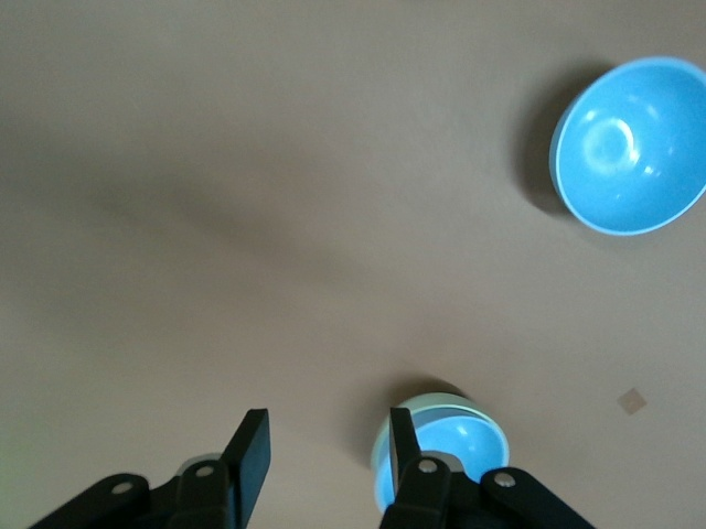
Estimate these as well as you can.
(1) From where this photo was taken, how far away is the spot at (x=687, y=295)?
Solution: Around 43.4 cm
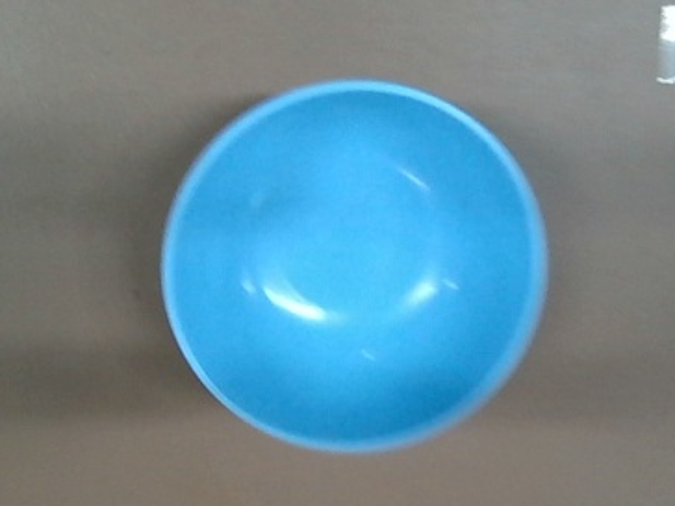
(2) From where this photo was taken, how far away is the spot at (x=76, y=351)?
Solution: Around 30.7 cm
